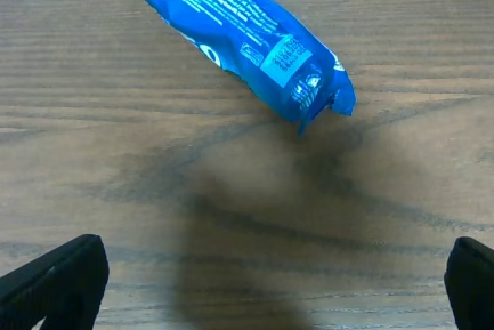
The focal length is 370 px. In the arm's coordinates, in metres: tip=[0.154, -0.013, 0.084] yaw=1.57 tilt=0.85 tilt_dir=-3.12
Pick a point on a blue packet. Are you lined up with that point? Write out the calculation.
Blue packet: at (249, 34)
Going straight down, the gripper lands at: (276, 267)
Offset right in the picture ≈ -0.013 m
Offset up in the picture ≈ 0.110 m
Picture right, in the arm's axes = (cos(yaw), sin(yaw)) = (cos(1.57), sin(1.57)) = (0.001, 1.000)
Picture up, in the arm's axes = (-sin(yaw), cos(yaw)) = (-1.000, 0.001)
Move = offset right × picture right + offset up × picture up = -0.013 × (0.001, 1.000) + 0.110 × (-1.000, 0.001) = (-0.110, -0.013) m
Goal = tip + move = (0.154, -0.013) + (-0.110, -0.013) = (0.044, -0.026) m
Length of the move = √((-0.110)² + (-0.013)²) = 0.111 m
Lined up (within 0.02 m)? 0.111 ≥ 0.02, so no
